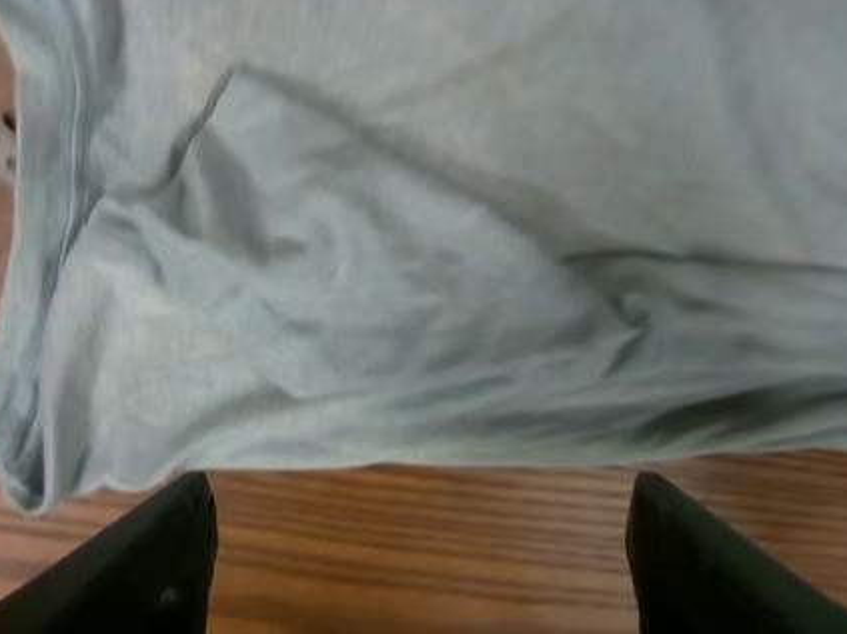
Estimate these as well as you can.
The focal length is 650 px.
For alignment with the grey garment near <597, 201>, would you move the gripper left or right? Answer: It's right for the grey garment near <597, 201>.
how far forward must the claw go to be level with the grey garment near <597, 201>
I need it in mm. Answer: That'd be 166 millimeters.
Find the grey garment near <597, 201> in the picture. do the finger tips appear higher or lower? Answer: The finger tips are lower in the picture.
